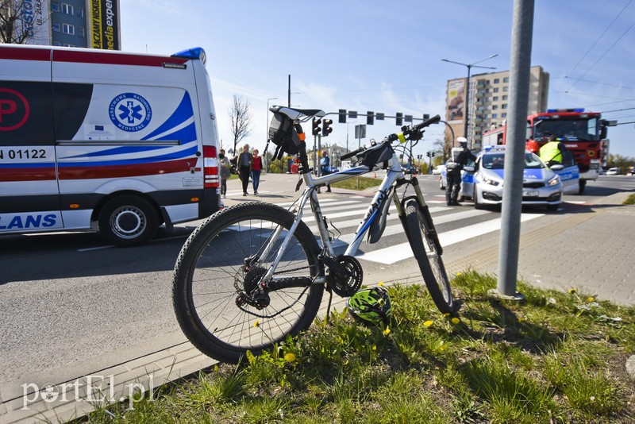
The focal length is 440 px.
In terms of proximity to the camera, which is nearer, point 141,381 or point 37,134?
point 141,381

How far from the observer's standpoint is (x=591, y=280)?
426 centimetres

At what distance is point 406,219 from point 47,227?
5.19 meters

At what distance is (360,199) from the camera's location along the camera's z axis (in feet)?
49.3

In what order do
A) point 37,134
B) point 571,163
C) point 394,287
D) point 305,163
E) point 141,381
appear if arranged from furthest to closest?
point 571,163
point 37,134
point 394,287
point 305,163
point 141,381

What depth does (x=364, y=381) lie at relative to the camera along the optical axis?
86.6 inches

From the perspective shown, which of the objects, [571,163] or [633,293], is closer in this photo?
[633,293]

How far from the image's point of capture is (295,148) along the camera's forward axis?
2742 mm

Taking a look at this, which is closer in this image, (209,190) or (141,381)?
(141,381)

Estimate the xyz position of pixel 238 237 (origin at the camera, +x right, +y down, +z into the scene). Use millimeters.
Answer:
(-460, 150, 2549)

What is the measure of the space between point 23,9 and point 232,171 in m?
11.2

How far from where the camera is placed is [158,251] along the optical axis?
20.0 feet

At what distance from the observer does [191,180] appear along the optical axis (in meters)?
6.55

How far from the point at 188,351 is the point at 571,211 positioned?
11.0m

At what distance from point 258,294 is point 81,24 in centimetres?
5831

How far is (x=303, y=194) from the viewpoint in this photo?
8.97 feet

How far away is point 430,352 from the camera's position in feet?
8.29

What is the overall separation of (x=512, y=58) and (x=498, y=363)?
228 centimetres

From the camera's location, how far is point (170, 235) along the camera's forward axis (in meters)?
7.41

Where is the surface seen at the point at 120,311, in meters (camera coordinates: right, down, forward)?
(-1.66, 0.84, 3.68)

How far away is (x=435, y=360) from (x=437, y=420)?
604mm

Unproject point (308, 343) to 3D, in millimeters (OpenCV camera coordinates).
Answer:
(-53, 769, 2564)

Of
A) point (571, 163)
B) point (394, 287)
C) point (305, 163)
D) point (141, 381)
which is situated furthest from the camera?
point (571, 163)
